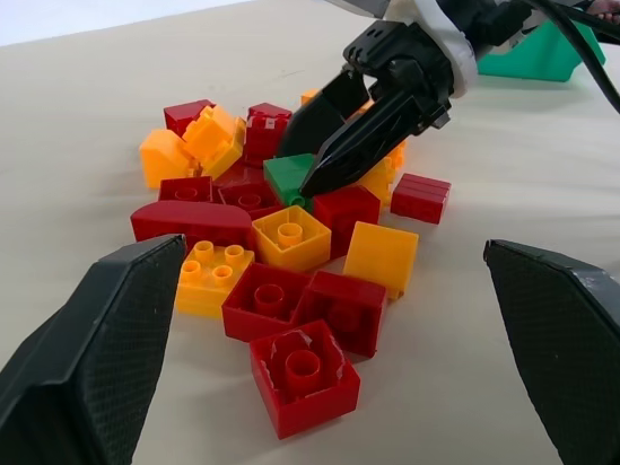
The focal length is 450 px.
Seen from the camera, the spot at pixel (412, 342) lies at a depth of 7.7 in.
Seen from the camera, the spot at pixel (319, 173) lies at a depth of 9.3 in.
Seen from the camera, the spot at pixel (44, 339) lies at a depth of 2.4 in.
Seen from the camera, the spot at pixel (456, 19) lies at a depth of 8.7 in.
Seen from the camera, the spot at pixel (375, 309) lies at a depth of 6.8 in.
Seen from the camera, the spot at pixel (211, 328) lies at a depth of 7.9 in.
